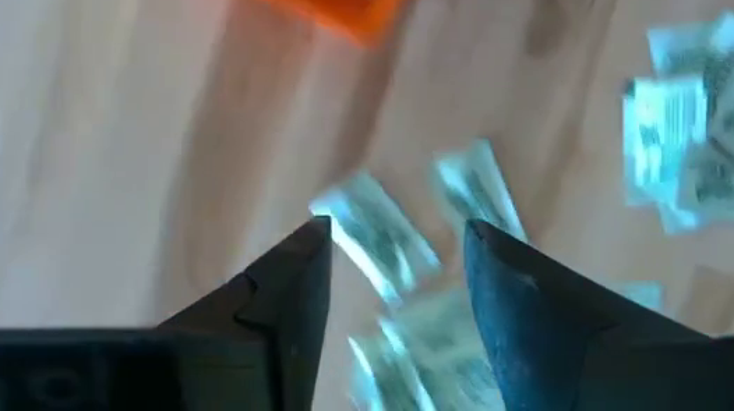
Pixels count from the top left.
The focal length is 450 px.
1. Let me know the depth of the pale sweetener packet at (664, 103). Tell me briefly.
Roughly 221 millimeters from the viewpoint.
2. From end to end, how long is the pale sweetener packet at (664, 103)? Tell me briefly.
close to 61 millimeters
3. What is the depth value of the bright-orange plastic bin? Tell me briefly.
169 millimeters from the camera.
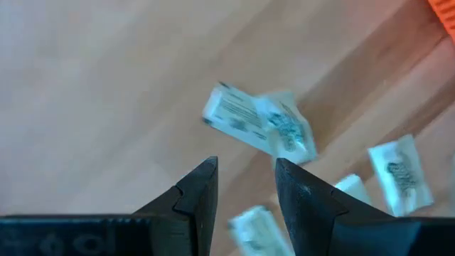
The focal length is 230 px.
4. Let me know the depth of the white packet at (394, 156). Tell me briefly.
Roughly 187 millimeters from the viewpoint.
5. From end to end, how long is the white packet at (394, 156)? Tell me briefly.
close to 62 millimeters
